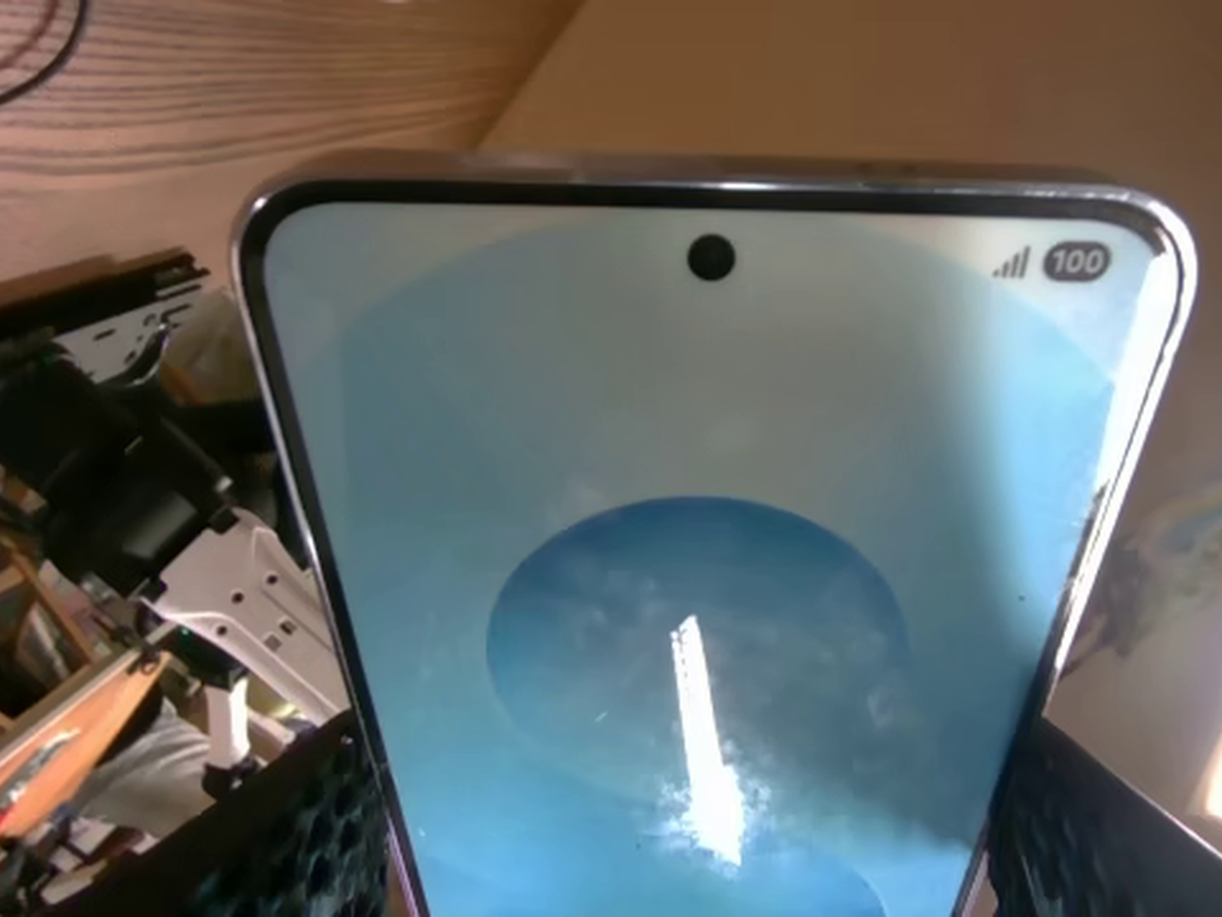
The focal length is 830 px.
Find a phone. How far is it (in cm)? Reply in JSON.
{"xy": [709, 419], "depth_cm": 6.7}
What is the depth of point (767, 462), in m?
0.069
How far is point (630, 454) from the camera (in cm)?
6.9
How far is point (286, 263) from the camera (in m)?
0.062
